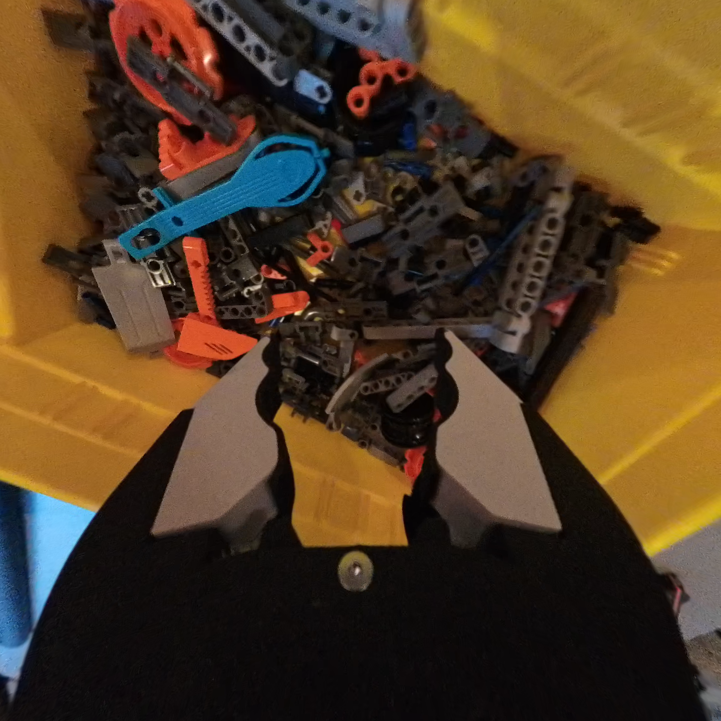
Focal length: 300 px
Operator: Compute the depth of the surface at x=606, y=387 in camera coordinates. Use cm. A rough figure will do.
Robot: 14 cm.
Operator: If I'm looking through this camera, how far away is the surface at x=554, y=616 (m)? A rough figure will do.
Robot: Its depth is about 0.05 m.
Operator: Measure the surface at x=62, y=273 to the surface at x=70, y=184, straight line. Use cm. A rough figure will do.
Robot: That's roughly 5 cm.
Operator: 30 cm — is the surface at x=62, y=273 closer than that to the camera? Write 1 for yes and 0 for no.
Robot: 1
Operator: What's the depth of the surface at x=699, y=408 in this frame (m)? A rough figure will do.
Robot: Roughly 0.10 m from the viewpoint.
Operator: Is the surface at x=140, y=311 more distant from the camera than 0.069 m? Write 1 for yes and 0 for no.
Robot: 1
